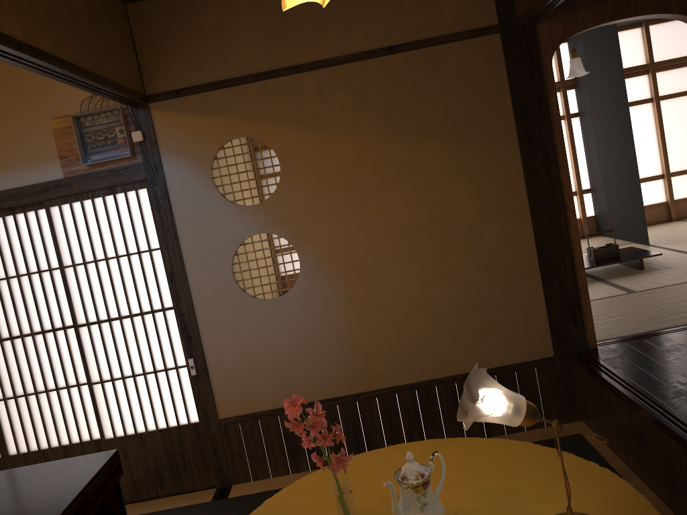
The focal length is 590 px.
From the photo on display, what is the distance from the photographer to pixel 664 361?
3296 millimetres

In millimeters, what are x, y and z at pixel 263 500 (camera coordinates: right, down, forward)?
(-470, 1540, 3516)

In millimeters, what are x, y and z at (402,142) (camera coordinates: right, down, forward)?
(359, -591, 3592)

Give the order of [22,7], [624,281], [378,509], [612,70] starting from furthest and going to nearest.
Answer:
[612,70]
[624,281]
[22,7]
[378,509]

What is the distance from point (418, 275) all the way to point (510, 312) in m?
0.61

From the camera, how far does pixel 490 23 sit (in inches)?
139

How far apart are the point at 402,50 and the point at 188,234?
170cm

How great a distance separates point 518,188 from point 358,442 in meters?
1.87

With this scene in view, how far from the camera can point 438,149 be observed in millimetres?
3593

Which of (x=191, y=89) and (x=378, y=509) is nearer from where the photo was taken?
(x=378, y=509)

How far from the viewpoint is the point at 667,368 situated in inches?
126

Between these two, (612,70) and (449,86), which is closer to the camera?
(449,86)

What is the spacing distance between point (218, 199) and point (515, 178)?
1812mm

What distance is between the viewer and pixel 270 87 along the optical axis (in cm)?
357

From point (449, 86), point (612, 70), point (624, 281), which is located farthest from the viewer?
point (612, 70)

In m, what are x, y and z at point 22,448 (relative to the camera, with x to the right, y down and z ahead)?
(-3.07, 1.99, 5.69)

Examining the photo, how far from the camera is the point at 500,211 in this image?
11.9 feet

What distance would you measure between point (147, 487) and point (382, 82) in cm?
295

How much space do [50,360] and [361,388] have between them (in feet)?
6.51

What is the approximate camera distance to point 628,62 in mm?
11801

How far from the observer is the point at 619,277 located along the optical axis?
538cm

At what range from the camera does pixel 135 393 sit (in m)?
5.50

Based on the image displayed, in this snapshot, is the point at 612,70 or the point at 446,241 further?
the point at 612,70
